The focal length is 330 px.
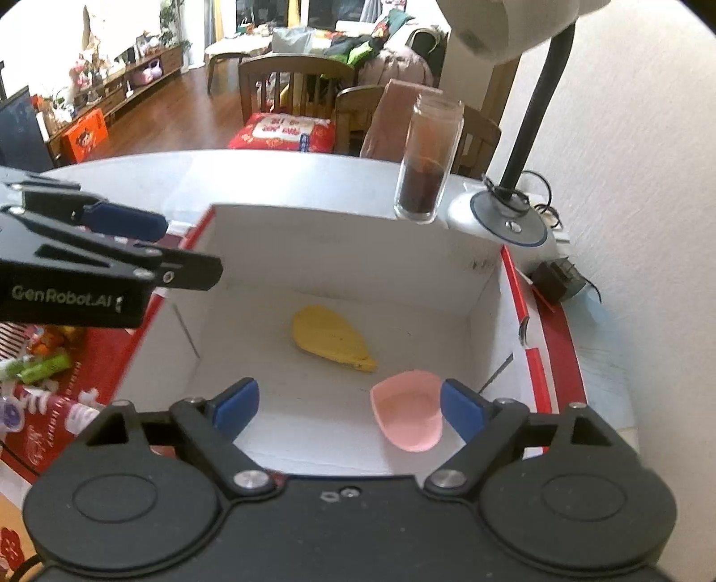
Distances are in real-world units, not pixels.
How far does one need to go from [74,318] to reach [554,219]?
0.63m

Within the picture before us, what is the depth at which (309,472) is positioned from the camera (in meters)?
0.24

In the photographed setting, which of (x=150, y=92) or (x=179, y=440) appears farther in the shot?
(x=150, y=92)

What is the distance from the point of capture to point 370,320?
34.0 centimetres

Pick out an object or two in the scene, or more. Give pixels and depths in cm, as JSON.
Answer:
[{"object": "box", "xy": [349, 255], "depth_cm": 31.6}]

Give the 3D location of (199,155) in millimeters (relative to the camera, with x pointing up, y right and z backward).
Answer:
(277, -277, -522)

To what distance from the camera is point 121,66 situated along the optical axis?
6.993 ft

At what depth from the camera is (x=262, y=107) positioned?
7.239ft

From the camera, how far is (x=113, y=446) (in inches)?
2.14

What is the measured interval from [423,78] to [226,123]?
1513 mm

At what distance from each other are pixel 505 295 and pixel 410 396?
0.12m

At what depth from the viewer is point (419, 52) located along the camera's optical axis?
1.41 m

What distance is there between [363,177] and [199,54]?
453.4cm

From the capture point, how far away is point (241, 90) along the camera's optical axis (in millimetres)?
1018

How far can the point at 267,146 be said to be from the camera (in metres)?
0.91

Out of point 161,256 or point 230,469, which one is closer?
point 230,469

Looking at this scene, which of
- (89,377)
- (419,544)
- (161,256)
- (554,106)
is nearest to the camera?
(419,544)

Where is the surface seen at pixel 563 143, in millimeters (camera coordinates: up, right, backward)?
(350, 453, -544)
